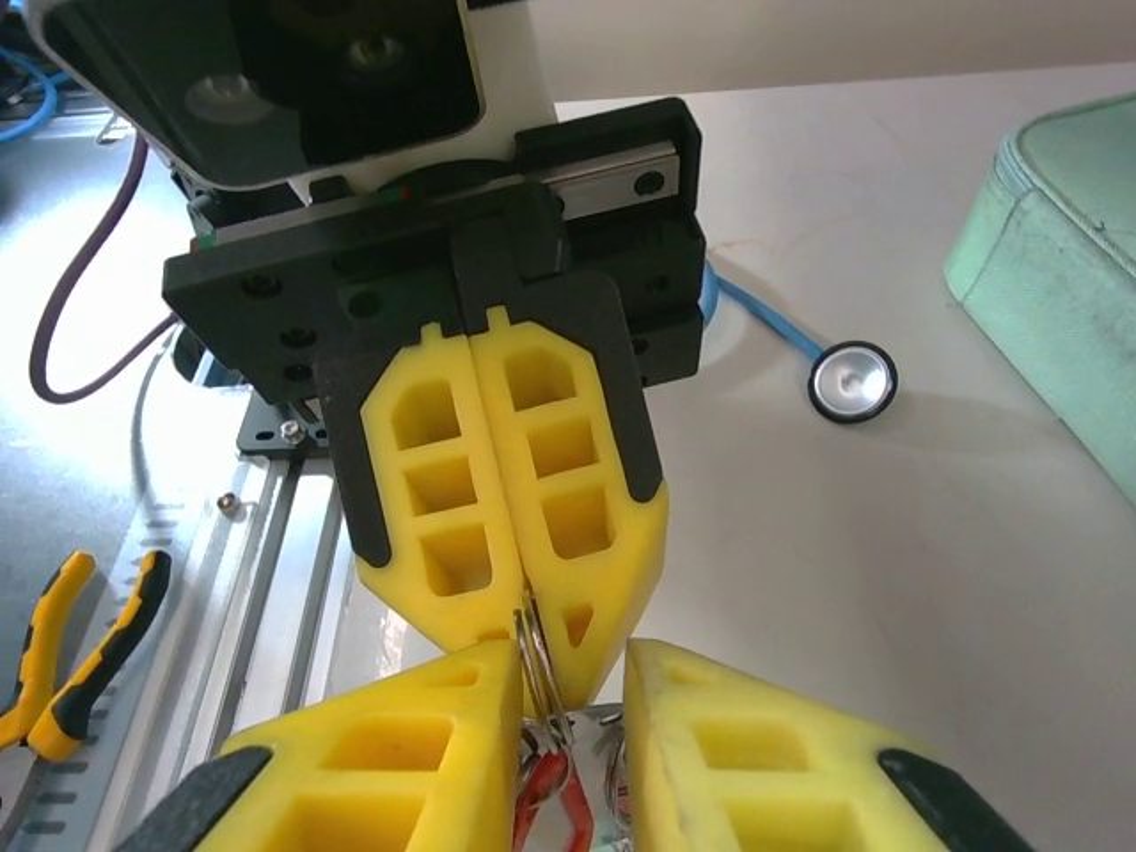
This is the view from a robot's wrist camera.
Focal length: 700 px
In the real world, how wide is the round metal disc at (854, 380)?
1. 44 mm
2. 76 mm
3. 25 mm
1
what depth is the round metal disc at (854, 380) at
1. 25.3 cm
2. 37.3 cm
2
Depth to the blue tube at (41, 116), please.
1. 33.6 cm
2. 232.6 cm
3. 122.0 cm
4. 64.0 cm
4
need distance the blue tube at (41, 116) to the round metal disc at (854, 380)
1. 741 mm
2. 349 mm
1
